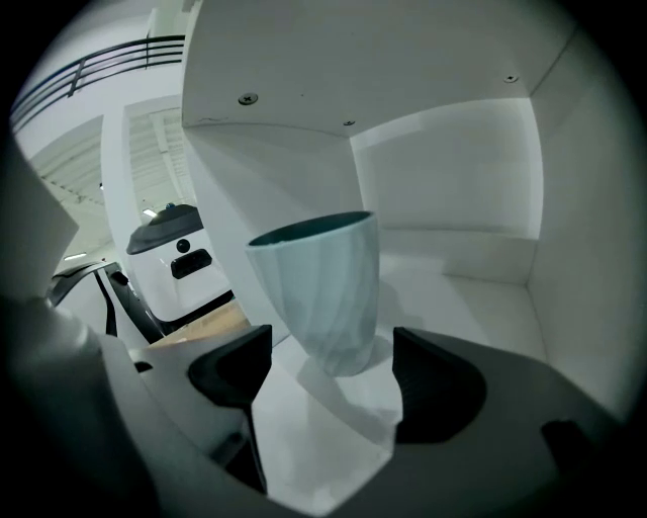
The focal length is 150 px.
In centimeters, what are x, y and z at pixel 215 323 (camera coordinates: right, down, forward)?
(-32.9, 19.7, 37.5)

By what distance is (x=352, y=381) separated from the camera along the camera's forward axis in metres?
0.108

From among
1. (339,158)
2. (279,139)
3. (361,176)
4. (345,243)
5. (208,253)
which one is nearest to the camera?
(345,243)

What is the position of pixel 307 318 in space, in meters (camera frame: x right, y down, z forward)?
(-0.010, 0.034, 0.082)

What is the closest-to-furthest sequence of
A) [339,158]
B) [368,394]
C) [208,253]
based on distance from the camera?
[368,394]
[339,158]
[208,253]

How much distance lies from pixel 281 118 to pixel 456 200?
226mm

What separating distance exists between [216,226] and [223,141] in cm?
7.4

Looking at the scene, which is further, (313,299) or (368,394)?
(368,394)

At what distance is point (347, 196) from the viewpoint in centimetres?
21.6

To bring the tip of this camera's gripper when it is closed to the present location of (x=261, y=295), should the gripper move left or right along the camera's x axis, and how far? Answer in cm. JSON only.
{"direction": "left", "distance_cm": 5.9}

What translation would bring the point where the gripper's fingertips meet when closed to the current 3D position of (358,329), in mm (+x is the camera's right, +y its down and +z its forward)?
(27, -8, -17)

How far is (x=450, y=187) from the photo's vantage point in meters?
0.154

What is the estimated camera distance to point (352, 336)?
3.54 inches

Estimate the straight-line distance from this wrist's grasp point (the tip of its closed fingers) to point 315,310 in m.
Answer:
0.038

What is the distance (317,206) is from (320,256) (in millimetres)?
131

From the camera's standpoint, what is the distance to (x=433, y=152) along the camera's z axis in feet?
0.489

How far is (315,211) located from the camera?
0.178 meters

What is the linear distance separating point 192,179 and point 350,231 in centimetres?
12.8

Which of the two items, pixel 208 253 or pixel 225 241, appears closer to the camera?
pixel 225 241

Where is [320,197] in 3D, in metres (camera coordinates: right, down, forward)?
(-0.007, -0.073, 0.181)

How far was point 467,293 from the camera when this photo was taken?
143mm

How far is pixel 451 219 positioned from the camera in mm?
169

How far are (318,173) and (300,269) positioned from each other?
0.500 feet

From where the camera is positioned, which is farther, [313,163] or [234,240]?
[313,163]

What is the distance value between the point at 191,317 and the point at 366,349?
27.43 inches

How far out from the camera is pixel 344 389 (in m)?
0.104

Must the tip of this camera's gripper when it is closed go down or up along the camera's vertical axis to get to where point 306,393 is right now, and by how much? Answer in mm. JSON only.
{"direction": "down", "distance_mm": 66}
